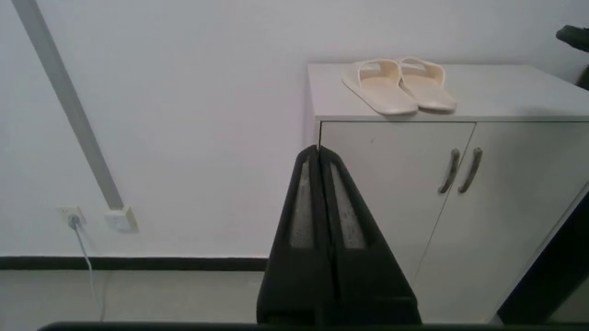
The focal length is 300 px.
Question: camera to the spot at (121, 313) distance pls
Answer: 0.757 m

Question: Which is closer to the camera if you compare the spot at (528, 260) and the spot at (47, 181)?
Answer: The spot at (528, 260)

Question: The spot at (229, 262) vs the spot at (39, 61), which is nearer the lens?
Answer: The spot at (39, 61)

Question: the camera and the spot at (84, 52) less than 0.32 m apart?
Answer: No

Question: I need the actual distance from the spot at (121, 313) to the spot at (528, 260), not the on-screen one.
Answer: 0.921 m

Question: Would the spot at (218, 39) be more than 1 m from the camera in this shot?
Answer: No

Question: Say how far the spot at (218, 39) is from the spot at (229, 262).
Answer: 0.577 m

